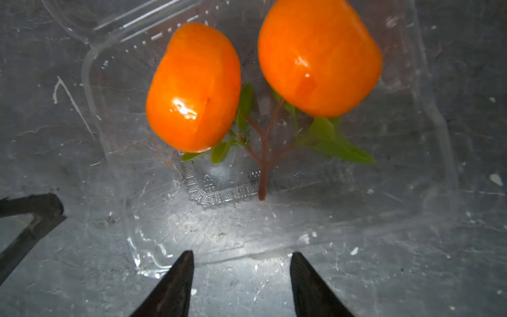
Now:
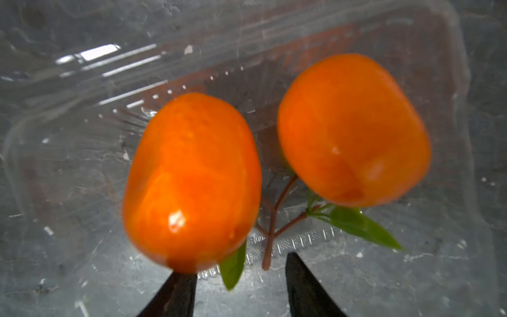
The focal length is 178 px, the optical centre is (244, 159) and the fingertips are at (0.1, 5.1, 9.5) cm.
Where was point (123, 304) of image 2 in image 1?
[164, 233]
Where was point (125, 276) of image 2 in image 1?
[165, 210]
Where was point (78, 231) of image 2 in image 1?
[132, 175]
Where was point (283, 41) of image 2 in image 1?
out of view
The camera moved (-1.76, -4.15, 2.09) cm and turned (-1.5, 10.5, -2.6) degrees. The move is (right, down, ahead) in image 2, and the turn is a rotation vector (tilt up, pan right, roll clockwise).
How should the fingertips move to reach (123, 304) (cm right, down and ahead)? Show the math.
Match in image 1: (164, 233)
Lens distortion: small
Without the rotation = (164, 233) rotated by (1.5, -10.5, 2.6) degrees = (118, 231)
Shift in y = 231 - 304 = -73 px
Pixels from centre = 231 - 159 = 72 px
Depth = (focal length * move down - pixels from centre * move ahead) / shift = (178 * (-4.15) - 72 * 2.09) / (-73) = (-738.7 - 150.48) / (-73) = -889.18 / (-73) = 12.2 cm
Right of the camera ~ -8.3 cm
Down from the camera ~ 9.4 cm
From the fingertips = (right, down, depth) - fingertips = (-8.3, 9.4, 12.2) - (0.1, 5.1, 9.5) = (-8.4, 4.3, 2.7) cm
If I closed now, would that point be between the fingertips? no
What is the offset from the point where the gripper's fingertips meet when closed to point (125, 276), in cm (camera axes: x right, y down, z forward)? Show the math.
Match in image 1: (165, 210)
Lens distortion: small
Without the rotation = (165, 210) rotated by (1.5, -10.5, 2.6) degrees = (120, 205)
Shift in y = 205 - 276 = -71 px
Pixels from centre = 205 - 159 = 46 px
Depth = (focal length * move down - pixels from centre * move ahead) / shift = (178 * (-4.15) - 46 * 2.09) / (-71) = (-738.7 - 96.14) / (-71) = -834.84 / (-71) = 11.8 cm
Right of the camera ~ -7.9 cm
Down from the camera ~ 7.3 cm
From the fingertips = (right, down, depth) - fingertips = (-7.9, 7.3, 11.8) - (0.1, 5.1, 9.5) = (-8.0, 2.2, 2.3) cm
If I closed now, would that point be between the fingertips? no
